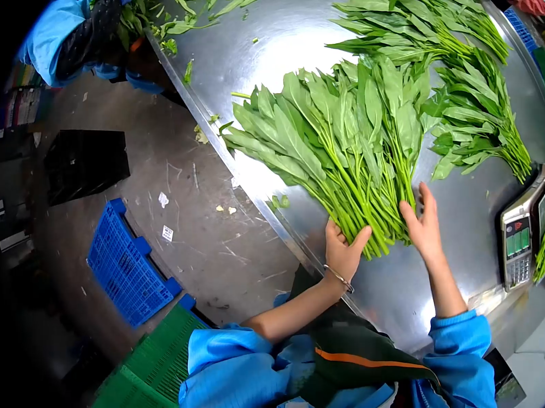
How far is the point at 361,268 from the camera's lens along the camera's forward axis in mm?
428

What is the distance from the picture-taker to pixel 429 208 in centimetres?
28.4

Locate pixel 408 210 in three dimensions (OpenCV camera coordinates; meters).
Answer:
(0.230, 0.012, 0.303)

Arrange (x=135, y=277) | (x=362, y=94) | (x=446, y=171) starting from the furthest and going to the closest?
1. (x=135, y=277)
2. (x=446, y=171)
3. (x=362, y=94)

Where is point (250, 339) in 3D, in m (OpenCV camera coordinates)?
(-0.035, 0.176, 0.232)

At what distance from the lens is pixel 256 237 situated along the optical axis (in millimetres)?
1319

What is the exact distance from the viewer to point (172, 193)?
1.405m

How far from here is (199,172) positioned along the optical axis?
1.319 meters

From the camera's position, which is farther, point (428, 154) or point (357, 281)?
point (357, 281)

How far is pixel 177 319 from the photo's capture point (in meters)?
1.353

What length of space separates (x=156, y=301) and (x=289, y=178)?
6.181 feet

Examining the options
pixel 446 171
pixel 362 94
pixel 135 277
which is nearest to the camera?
pixel 362 94

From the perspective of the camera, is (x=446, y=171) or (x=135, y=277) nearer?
(x=446, y=171)

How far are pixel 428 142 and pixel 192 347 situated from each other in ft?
1.862

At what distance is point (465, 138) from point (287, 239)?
464 millimetres

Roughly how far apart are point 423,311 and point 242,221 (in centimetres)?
109.8

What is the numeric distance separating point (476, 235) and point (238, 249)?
50.88 inches

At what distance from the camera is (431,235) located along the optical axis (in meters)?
0.267

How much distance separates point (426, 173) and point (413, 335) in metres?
0.516

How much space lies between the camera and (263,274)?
54.37 inches

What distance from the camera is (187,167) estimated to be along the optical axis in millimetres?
1328

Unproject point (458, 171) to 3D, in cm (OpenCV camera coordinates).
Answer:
(42.4, -7.5, 33.8)
